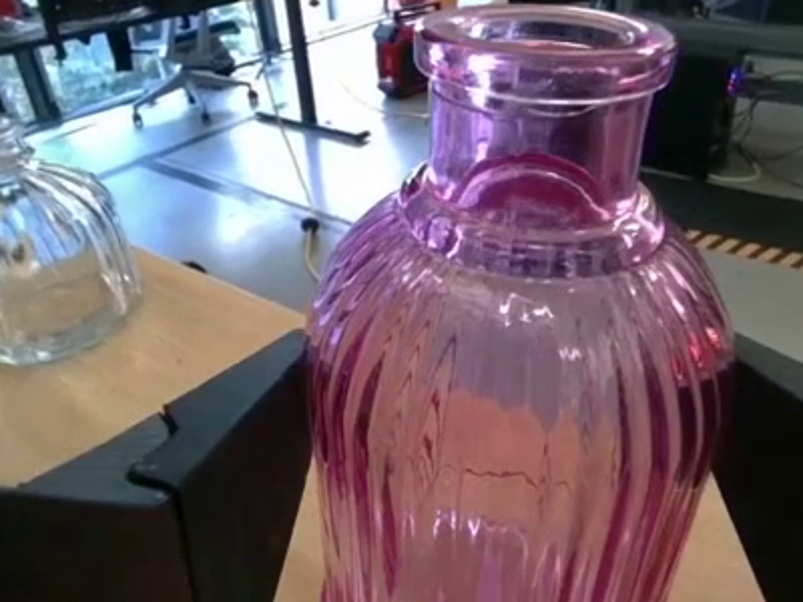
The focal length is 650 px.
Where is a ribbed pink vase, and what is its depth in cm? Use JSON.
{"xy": [514, 384], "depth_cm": 7.8}
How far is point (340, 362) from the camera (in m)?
0.088
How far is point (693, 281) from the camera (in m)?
0.088
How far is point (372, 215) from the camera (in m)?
0.099
